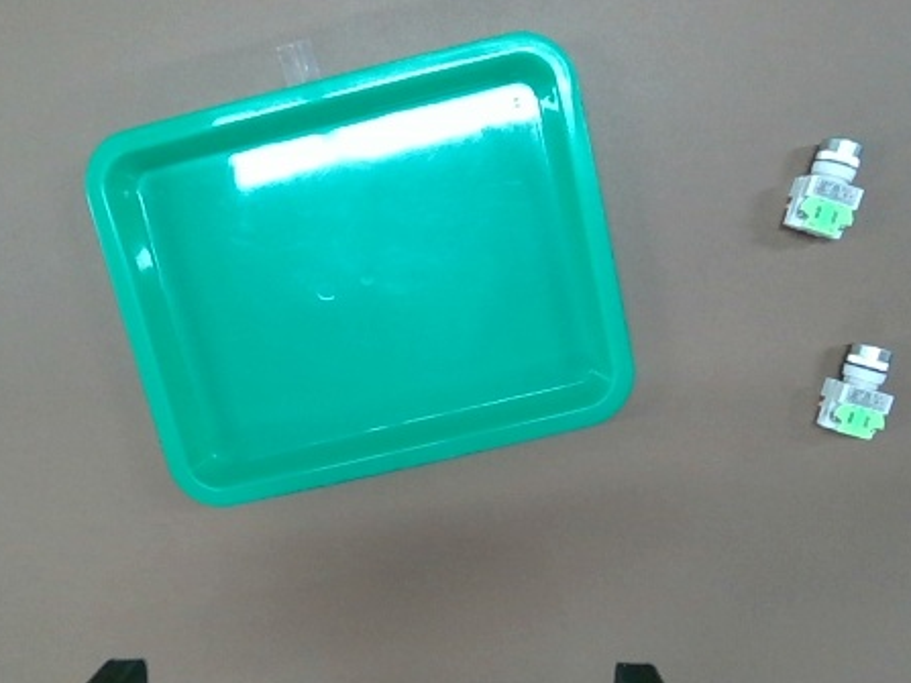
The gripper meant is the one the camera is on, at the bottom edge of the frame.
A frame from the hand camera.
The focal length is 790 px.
Query: What distance is the green tray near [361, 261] from the robot's fingertips? Answer in a sentence.
Result: I'd put it at 416 mm.
